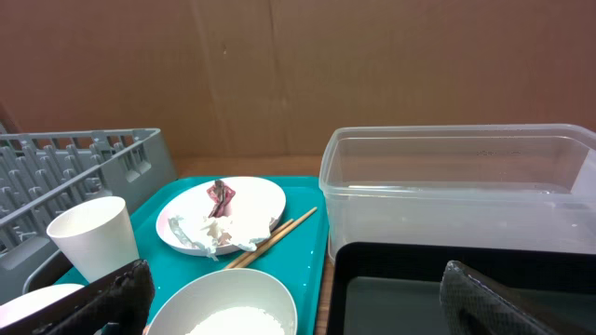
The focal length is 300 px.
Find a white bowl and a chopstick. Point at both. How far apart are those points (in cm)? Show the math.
White bowl: at (235, 288), depth ≈ 28.9 cm
Chopstick: at (274, 240), depth ≈ 39.3 cm
Difference in the image plane ≈ 3.6 cm
Depth difference = 39.3 - 28.9 = 10.4 cm
Total distance = sqrt(difference in the image plane^2 + depth difference^2) = sqrt(3.6^2 + 10.4^2) = 11.0 cm
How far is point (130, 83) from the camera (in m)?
0.656
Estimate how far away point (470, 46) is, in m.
0.493
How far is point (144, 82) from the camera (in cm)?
64.8
